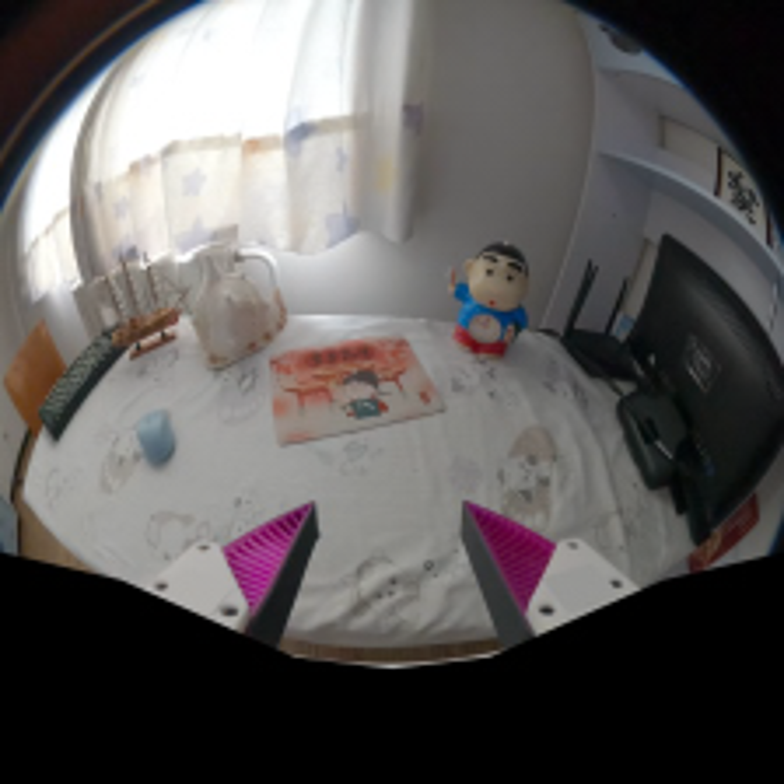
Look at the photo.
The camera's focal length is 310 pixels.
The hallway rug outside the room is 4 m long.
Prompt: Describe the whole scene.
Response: A gripper with magenta ribbed fingers reaches over a table covered with a white patterned cloth. On the table are a cartoon figure in a blue top, a flat reddish illustrated item, a whitish pitcher-shaped object, a model sailing ship, a light blue rounded object and a black keyboard. A black monitor seen from behind and a black device with antennas are on the right, and a bright curtained window is behind on the left.

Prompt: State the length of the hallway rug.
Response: The hallway rug is 4 m long.

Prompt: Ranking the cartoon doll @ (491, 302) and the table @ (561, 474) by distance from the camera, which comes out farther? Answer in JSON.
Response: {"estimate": "cartoon doll"}

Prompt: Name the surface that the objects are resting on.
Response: A table with a white patterned cloth

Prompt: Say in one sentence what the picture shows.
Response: The picture shows a fisheye view of a gripper over a cloth-covered table holding a cartoon figure, a flat illustrated item, a model ship and a monitor, near a curtained window.

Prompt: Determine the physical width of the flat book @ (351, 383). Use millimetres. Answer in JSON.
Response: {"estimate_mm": 255}

